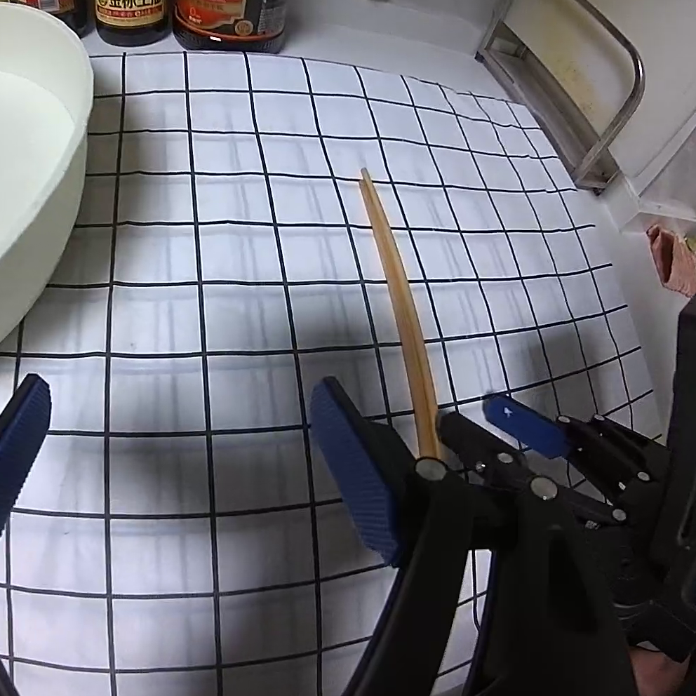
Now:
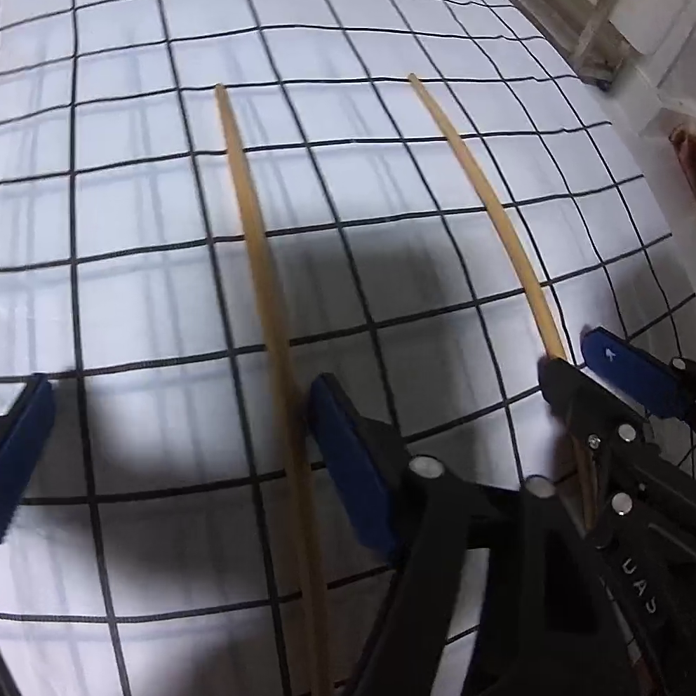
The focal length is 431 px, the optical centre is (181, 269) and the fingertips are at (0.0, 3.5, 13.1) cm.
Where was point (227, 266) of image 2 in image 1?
[373, 298]
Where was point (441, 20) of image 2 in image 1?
[489, 141]
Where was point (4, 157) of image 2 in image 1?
[224, 203]
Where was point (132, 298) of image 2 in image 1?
[324, 312]
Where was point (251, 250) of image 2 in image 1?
[392, 290]
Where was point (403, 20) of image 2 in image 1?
[465, 140]
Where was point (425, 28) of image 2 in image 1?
[478, 147]
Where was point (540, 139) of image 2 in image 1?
[542, 236]
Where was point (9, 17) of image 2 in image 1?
[197, 83]
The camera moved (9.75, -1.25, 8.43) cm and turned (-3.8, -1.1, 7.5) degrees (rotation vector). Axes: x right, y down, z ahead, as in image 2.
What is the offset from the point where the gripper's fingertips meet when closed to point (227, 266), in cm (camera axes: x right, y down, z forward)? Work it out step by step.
Same point in image 1: (373, 298)
Lens distortion: too large to triangulate
Depth by eye ≈ 14.1 cm
Right of the camera = (x − centre x) × depth / focal length = (227 − 181) × 14.1 / 431 = 1.5 cm
Down from the camera = (y − centre y) × depth / focal length = (266 − 269) × 14.1 / 431 = -0.1 cm
Offset = (right, down, depth) − fingertips = (1.5, -0.1, 14.1) − (0.0, 3.5, 13.1) = (1.5, -3.6, 1.0) cm
Is that point where the fingertips would close? no
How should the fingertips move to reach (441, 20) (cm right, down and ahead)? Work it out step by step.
Same point in image 1: (489, 141)
Lens distortion: too large to triangulate
Depth by eye ≈ 19.7 cm
Right of the camera ≈ 16.1 cm
Down from the camera ≈ -15.4 cm
Offset = (right, down, depth) − fingertips = (16.1, -15.4, 19.7) − (0.0, 3.5, 13.1) = (16.1, -18.9, 6.6) cm
Is that point where the fingertips would close? no
